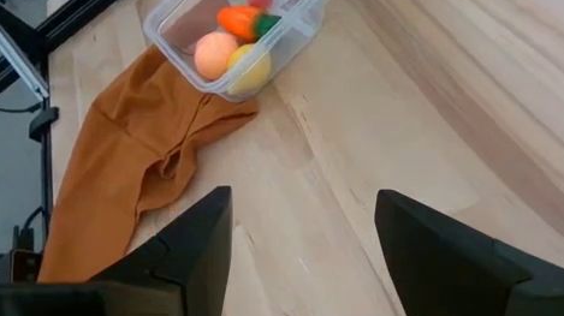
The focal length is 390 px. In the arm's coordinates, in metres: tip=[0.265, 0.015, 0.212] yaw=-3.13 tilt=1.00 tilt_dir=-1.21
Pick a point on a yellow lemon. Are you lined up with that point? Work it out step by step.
Yellow lemon: at (255, 76)
Where the gripper would land, going straight down: (423, 309)
Error right in the picture ≈ -0.108 m
Error up in the picture ≈ 0.219 m
Picture right, in the arm's axes = (cos(yaw), sin(yaw)) = (cos(-3.13), sin(-3.13)) = (-1.000, -0.012)
Picture up, in the arm's axes = (-sin(yaw), cos(yaw)) = (0.012, -1.000)
Move = error right × picture right + error up × picture up = -0.108 × (-1.000, -0.012) + 0.219 × (0.012, -1.000) = (0.111, -0.218) m
New position = tip + move = (0.265, 0.015) + (0.111, -0.218) = (0.376, -0.203) m
Length of the move = √(0.111² + (-0.218)²) = 0.245 m
Lined up (within 0.02 m)? 0.245 ≥ 0.02, so no
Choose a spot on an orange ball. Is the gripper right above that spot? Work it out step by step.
Orange ball: at (214, 47)
Where the gripper would land, going straight down: (423, 309)
Error right in the picture ≈ -0.148 m
Error up in the picture ≈ 0.261 m
Picture right, in the arm's axes = (cos(yaw), sin(yaw)) = (cos(-3.13), sin(-3.13)) = (-1.000, -0.012)
Picture up, in the arm's axes = (-sin(yaw), cos(yaw)) = (0.012, -1.000)
Move = error right × picture right + error up × picture up = -0.148 × (-1.000, -0.012) + 0.261 × (0.012, -1.000) = (0.151, -0.259) m
New position = tip + move = (0.265, 0.015) + (0.151, -0.259) = (0.416, -0.244) m
Length of the move = √(0.151² + (-0.259)²) = 0.300 m
Lined up (within 0.02 m)? 0.300 ≥ 0.02, so no
